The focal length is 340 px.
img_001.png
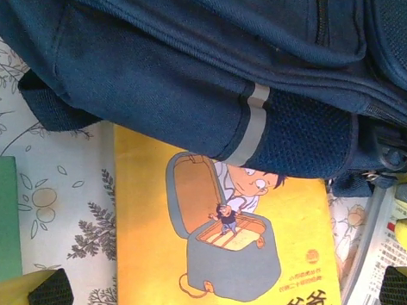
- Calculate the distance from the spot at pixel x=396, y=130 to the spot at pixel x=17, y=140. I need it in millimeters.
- 233 millimeters.
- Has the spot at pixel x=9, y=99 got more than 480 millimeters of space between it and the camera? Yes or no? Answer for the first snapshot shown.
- No.
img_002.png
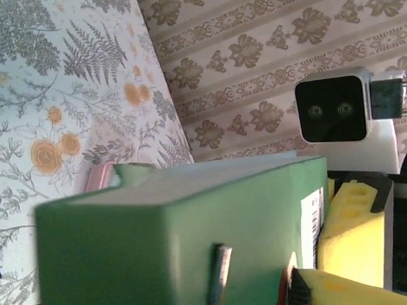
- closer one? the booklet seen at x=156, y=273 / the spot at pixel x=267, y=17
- The booklet seen at x=156, y=273.
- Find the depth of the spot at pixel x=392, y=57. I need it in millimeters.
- 598 millimeters.
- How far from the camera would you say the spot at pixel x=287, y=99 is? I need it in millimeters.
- 682 millimeters.
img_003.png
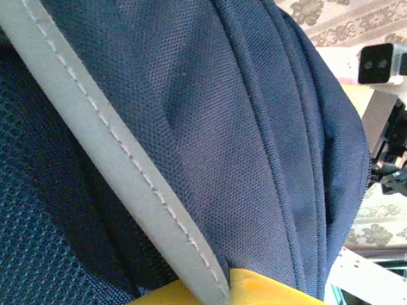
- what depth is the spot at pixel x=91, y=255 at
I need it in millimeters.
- 86 millimeters.
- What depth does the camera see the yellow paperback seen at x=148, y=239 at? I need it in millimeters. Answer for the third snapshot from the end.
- 196 millimeters.
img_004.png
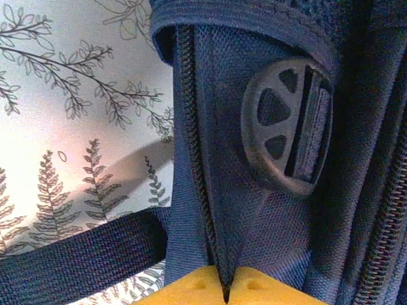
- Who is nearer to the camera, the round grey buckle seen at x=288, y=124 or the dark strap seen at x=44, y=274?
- The round grey buckle.
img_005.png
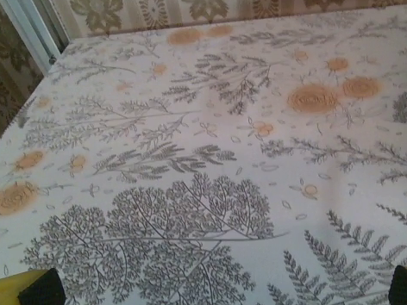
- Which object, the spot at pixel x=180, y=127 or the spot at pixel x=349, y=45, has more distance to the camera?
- The spot at pixel x=349, y=45.
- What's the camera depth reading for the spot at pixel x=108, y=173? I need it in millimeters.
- 252 millimeters.
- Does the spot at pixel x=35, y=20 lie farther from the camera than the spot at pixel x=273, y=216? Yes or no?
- Yes.
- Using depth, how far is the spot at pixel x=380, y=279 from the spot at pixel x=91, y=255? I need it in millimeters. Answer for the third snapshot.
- 551 millimeters.
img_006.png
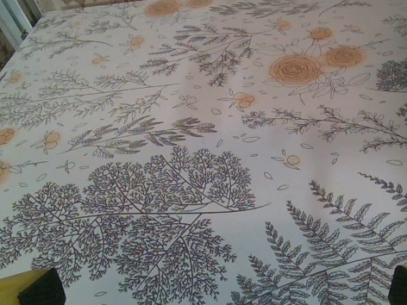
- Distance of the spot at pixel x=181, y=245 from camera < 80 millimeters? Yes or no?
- No.
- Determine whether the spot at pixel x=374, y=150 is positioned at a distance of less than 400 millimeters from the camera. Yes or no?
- Yes.
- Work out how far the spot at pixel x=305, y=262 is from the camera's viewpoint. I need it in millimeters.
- 163 millimeters.
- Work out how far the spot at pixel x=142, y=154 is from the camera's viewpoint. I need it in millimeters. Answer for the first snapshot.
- 203 millimeters.
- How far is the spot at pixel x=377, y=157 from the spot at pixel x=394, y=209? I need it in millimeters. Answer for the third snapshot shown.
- 560 millimeters.
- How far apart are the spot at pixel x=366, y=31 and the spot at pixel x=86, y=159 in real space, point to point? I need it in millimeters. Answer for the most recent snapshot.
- 251 millimeters.
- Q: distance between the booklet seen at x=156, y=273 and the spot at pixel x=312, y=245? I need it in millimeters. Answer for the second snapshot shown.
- 90 millimeters.
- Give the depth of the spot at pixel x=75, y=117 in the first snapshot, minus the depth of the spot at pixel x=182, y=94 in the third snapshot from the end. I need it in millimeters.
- 81 millimeters.
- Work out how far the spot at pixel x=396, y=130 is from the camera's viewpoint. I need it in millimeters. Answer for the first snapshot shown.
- 213 millimeters.
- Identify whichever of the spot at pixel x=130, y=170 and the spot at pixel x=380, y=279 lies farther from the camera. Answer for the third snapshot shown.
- The spot at pixel x=380, y=279.
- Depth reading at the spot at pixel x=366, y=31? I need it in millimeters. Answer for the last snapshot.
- 283 millimeters.
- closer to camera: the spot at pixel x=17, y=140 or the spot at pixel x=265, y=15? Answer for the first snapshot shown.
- The spot at pixel x=265, y=15.
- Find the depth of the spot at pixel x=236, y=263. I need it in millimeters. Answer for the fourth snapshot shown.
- 90 millimeters.
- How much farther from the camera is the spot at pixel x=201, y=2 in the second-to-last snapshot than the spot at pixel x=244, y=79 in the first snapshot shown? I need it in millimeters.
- 250 millimeters.
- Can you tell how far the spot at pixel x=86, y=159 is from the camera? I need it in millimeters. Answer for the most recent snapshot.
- 235 millimeters.
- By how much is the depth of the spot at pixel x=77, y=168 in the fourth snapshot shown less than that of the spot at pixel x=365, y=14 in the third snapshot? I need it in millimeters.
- 500 millimeters.
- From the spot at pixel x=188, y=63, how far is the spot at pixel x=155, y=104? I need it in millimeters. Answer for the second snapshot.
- 162 millimeters.
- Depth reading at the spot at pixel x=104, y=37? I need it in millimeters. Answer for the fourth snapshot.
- 146 millimeters.
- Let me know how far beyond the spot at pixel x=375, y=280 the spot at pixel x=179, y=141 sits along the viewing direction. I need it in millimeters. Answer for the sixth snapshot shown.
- 81 millimeters.
